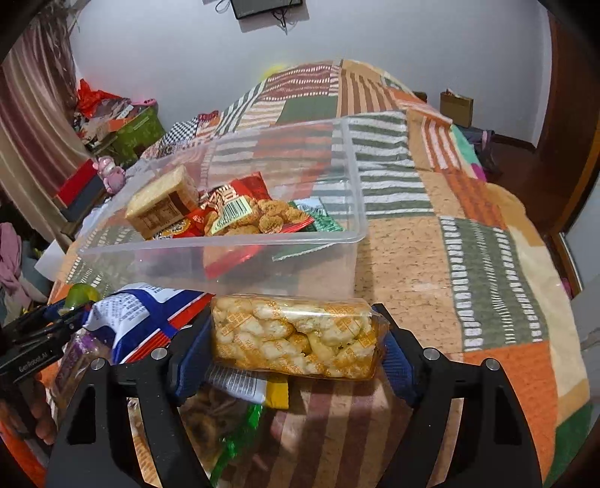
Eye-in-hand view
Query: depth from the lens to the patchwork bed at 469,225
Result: Approximately 6.7 inches
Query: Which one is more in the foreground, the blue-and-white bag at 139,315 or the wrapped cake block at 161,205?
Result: The blue-and-white bag
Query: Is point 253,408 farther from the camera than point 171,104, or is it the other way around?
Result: Point 171,104
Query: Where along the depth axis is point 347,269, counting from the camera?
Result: Approximately 4.8 inches
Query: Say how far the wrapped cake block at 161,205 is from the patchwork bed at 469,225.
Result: Approximately 11.7 inches
